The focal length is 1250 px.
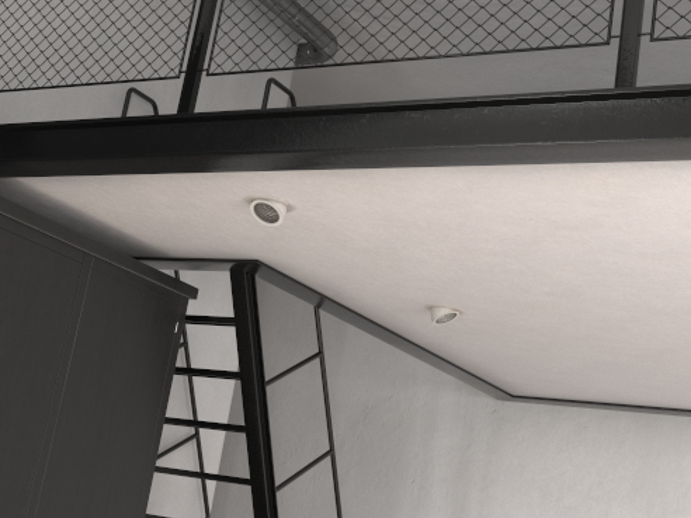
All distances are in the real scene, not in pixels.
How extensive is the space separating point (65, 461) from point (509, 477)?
135 inches

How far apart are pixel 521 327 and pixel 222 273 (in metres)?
1.82

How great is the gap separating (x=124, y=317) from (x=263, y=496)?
105 cm

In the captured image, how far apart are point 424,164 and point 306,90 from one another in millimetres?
5153

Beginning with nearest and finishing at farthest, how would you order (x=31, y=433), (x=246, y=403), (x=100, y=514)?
(x=31, y=433) < (x=100, y=514) < (x=246, y=403)

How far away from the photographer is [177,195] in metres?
4.42

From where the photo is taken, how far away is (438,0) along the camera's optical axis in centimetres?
699

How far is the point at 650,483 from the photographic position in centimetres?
710

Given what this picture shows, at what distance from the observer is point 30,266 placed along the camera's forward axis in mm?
4633

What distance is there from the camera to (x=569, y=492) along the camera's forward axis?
288 inches

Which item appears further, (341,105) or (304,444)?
(304,444)

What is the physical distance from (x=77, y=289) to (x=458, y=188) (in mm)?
1769

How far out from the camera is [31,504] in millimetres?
4674

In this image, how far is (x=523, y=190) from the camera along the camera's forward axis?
3.74 m

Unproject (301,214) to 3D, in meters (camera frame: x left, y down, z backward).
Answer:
(0.16, -0.16, -4.39)

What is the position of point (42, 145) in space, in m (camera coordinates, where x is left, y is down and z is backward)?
(1.06, -0.40, -4.31)

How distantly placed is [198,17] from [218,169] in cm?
53

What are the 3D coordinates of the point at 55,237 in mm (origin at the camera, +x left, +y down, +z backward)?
(1115, -81, -4749)

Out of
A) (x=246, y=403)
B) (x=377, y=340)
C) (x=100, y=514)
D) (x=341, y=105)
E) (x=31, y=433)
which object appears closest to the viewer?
(x=341, y=105)

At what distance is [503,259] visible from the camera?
4534mm

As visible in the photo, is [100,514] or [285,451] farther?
[285,451]

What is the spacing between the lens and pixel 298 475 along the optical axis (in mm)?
5771

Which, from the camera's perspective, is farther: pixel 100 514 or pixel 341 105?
pixel 100 514
